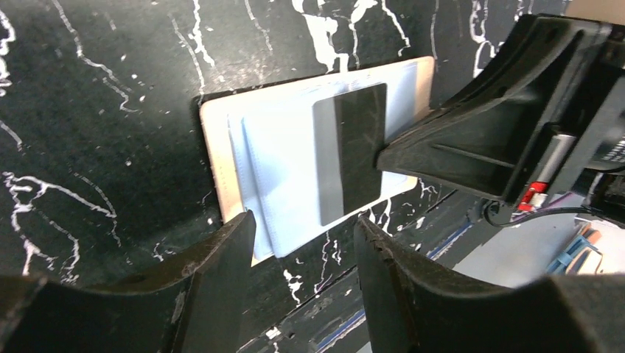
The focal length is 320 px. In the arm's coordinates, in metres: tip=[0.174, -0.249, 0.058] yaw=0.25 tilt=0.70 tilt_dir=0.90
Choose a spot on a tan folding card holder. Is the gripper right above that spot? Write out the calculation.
Tan folding card holder: at (215, 158)
Going straight down, the gripper lands at: (266, 187)
Error right in the image ≈ -0.024 m
Error up in the image ≈ 0.022 m
Image right, in the arm's axes = (cos(yaw), sin(yaw)) = (cos(0.25), sin(0.25)) = (0.969, 0.247)
Image up, in the arm's axes = (-sin(yaw), cos(yaw)) = (-0.247, 0.969)
Move = error right · image right + error up · image up = -0.024 · (0.969, 0.247) + 0.022 · (-0.247, 0.969) = (-0.029, 0.015) m
New position = tip + move = (0.174, -0.249) + (-0.029, 0.015) = (0.145, -0.234) m
Distance to move = √((-0.029)² + 0.015²) = 0.033 m
Lined up (within 0.02 m)? 0.033 ≥ 0.02, so no
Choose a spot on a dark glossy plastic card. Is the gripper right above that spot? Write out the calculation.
Dark glossy plastic card: at (361, 144)
Going straight down, the gripper lands at: (266, 187)
Error right in the image ≈ 0.066 m
Error up in the image ≈ 0.013 m
Image right, in the arm's axes = (cos(yaw), sin(yaw)) = (cos(0.25), sin(0.25)) = (0.969, 0.247)
Image up, in the arm's axes = (-sin(yaw), cos(yaw)) = (-0.247, 0.969)
Move = error right · image right + error up · image up = 0.066 · (0.969, 0.247) + 0.013 · (-0.247, 0.969) = (0.061, 0.029) m
New position = tip + move = (0.174, -0.249) + (0.061, 0.029) = (0.235, -0.220) m
Distance to move = √(0.061² + 0.029²) = 0.068 m
Lined up (within 0.02 m)? 0.068 ≥ 0.02, so no
